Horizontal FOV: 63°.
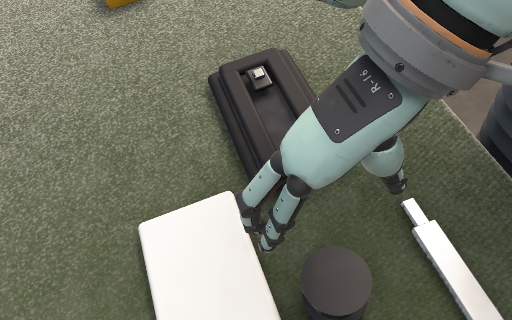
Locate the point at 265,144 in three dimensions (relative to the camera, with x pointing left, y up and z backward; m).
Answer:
(-0.012, 0.020, -0.545)

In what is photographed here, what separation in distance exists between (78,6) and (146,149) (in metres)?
0.435

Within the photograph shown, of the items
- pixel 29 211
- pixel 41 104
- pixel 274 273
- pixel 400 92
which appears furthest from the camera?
pixel 41 104

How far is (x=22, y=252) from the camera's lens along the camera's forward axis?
0.547 meters

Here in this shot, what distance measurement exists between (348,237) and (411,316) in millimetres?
108

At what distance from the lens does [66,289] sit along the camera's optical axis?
50.9 centimetres

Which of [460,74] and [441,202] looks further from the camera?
[441,202]

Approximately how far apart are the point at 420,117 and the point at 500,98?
109 mm

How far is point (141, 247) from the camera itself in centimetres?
52.8

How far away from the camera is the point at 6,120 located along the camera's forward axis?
693 millimetres

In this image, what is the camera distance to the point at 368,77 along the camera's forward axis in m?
0.207

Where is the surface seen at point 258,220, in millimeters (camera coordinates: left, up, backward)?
(-2, -40, -274)

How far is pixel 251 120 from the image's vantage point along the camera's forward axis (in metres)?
0.572

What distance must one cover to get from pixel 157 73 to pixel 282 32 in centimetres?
22.8

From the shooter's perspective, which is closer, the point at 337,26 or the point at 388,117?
the point at 388,117

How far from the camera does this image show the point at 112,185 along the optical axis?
1.932ft

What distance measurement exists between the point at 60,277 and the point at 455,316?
461 mm

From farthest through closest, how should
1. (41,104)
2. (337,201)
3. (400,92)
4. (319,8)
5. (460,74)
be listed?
(319,8)
(41,104)
(337,201)
(400,92)
(460,74)

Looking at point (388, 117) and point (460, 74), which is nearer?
point (460, 74)

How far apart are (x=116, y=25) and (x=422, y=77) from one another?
2.432ft

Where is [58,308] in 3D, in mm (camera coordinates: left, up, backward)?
(236, -177, -497)

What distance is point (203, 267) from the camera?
19.10 inches

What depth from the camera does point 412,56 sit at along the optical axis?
178 millimetres
